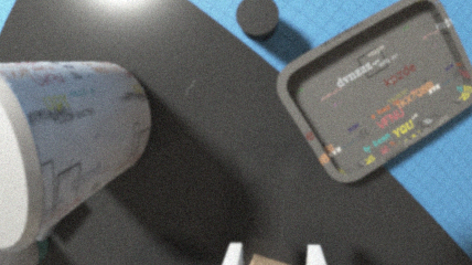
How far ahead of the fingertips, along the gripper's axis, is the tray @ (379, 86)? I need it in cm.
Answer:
Approximately 5.4 centimeters.
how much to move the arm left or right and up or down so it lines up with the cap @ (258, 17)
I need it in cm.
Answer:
That's 0.8 centimeters to the left and 11.6 centimeters up.
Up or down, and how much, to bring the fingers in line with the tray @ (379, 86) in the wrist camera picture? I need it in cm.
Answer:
The tray @ (379, 86) is 8.1 centimeters up.
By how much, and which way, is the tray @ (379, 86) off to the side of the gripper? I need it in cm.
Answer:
6.3 centimeters to the right, more or less.
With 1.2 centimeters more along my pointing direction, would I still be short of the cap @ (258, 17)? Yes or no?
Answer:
yes
